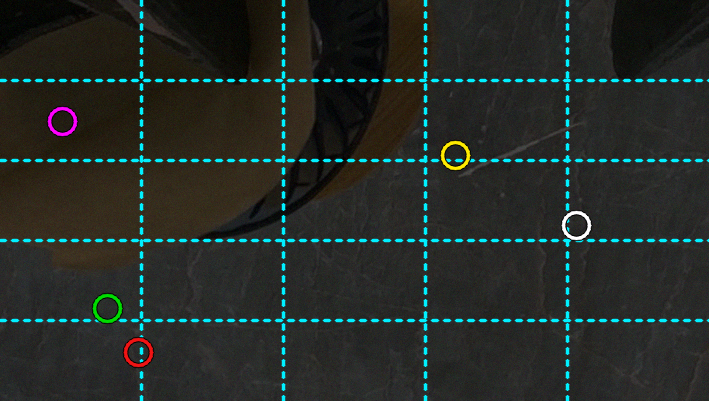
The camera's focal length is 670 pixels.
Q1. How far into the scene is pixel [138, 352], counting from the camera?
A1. About 403 mm

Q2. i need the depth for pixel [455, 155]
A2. About 339 mm

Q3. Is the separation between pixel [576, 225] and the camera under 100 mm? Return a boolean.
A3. False

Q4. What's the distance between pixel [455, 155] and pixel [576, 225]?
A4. About 70 mm

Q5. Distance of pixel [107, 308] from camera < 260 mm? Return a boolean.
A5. False

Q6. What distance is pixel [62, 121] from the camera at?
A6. About 152 mm

